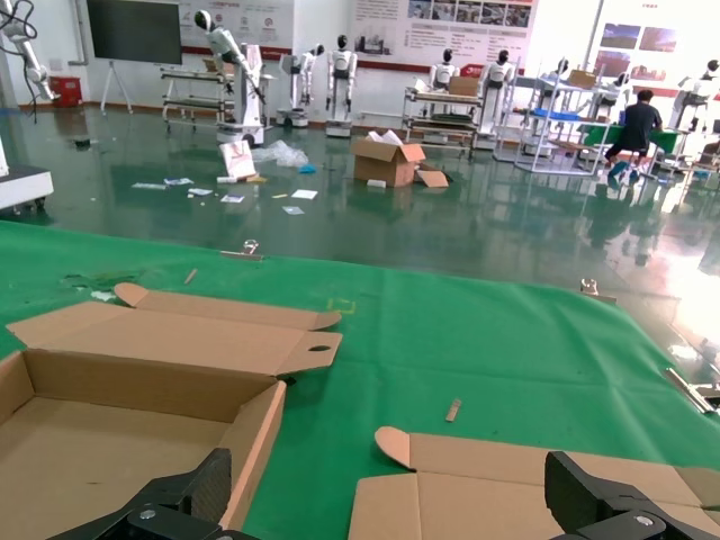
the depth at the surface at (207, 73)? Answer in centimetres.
Approx. 565.8 centimetres
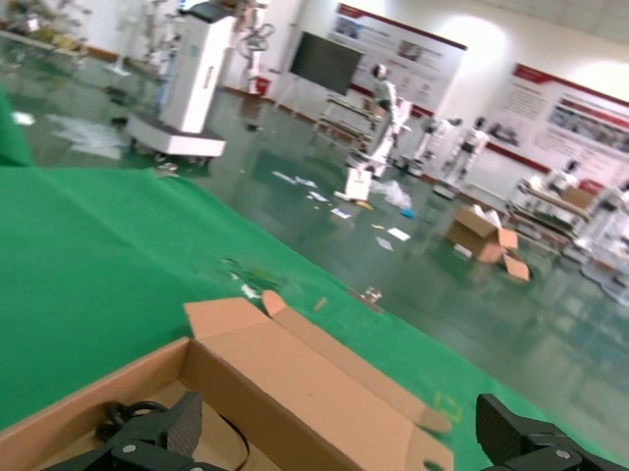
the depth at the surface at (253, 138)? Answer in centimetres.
Approx. 485.3 centimetres
